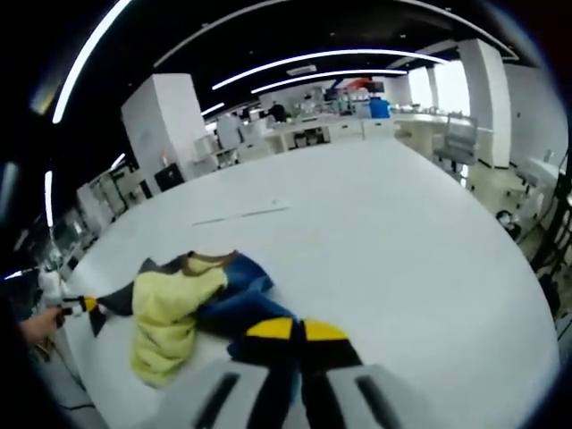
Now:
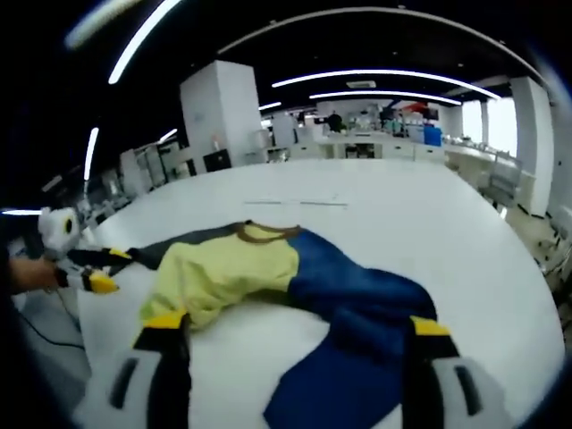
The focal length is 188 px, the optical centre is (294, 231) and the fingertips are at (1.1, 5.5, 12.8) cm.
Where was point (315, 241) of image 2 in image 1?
[245, 266]
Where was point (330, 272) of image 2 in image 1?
[256, 293]
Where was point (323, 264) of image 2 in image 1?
[251, 287]
